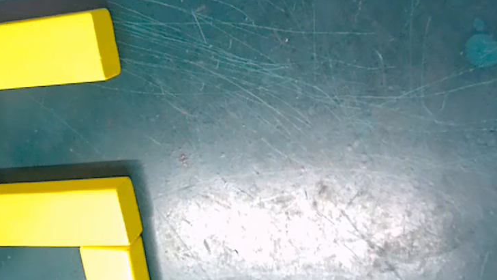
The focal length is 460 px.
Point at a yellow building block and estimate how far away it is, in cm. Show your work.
Pixel: (44, 214)
Opposite edges: (58, 181), (62, 246)
Apparent size = sqrt((62 - 58)**2 + (246 - 181)**2) = 65 px
Real size ~ 3.2 cm
Depth = focal length * real size / apparent size = 460 * 3.2 / 65 = 22.6 cm
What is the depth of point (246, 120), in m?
0.209
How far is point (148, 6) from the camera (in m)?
0.208
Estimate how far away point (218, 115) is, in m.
0.212
